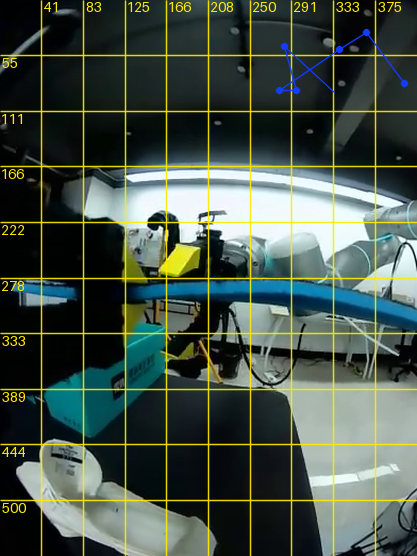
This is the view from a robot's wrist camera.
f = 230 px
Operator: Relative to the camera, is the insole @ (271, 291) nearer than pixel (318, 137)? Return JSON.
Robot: {"value": true}
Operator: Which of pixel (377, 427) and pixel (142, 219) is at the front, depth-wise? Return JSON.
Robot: {"value": "pixel (377, 427)"}
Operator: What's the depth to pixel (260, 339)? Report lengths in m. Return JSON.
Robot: {"value_m": 3.03}
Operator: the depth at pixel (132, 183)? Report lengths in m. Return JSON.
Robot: {"value_m": 3.42}
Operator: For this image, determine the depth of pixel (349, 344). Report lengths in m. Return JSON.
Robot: {"value_m": 2.72}
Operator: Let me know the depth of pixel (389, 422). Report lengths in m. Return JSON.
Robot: {"value_m": 1.15}
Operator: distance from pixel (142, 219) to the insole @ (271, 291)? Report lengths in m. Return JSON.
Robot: {"value_m": 3.61}
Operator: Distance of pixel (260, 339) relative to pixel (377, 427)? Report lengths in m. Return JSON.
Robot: {"value_m": 2.03}
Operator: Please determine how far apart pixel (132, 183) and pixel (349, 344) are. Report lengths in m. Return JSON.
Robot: {"value_m": 4.29}
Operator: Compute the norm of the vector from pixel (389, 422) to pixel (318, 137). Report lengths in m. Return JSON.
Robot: {"value_m": 3.41}
